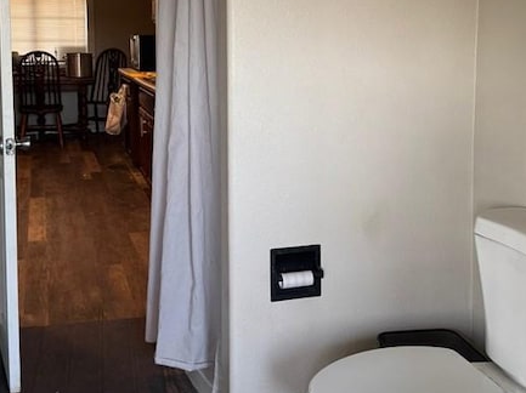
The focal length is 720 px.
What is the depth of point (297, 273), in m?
2.160
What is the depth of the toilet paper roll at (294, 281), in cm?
214.5
